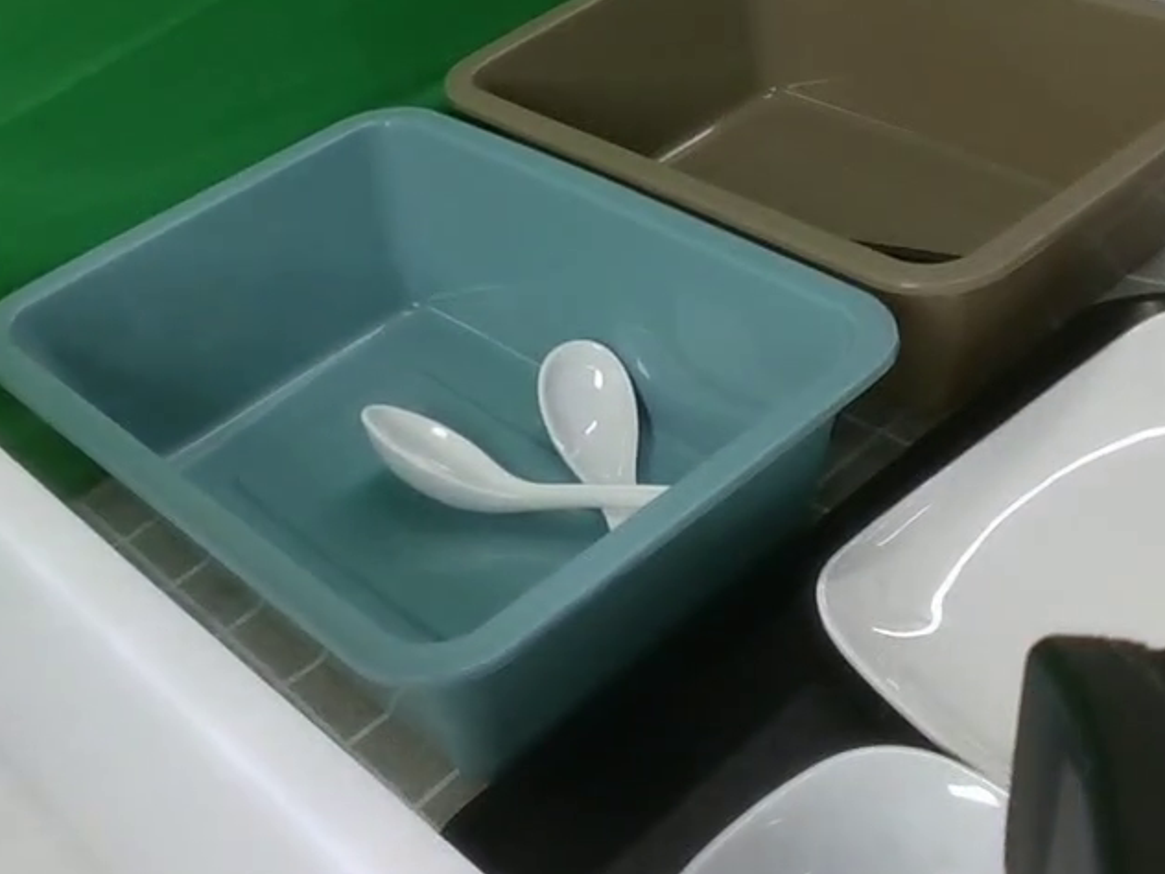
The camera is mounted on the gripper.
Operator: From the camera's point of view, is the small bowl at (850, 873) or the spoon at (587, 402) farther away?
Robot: the spoon
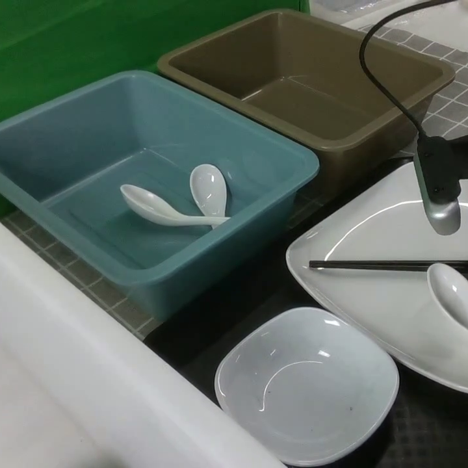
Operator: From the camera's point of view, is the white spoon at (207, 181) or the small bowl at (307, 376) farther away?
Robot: the white spoon
